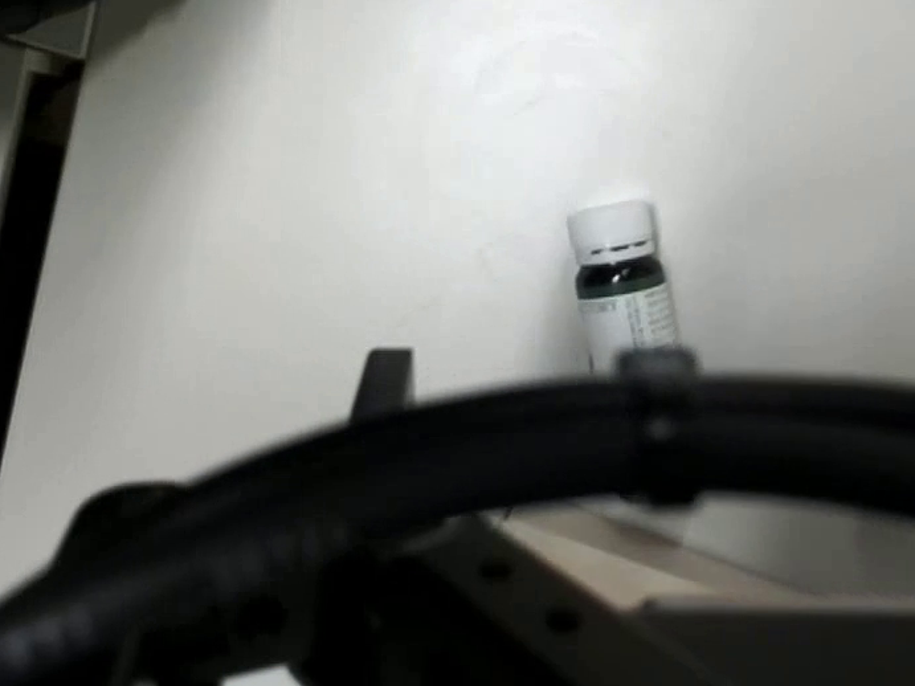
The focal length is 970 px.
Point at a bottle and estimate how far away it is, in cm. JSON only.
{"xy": [619, 282], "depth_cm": 25.9}
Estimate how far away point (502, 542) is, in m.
0.097
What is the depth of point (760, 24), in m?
0.261
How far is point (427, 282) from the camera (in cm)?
28.4
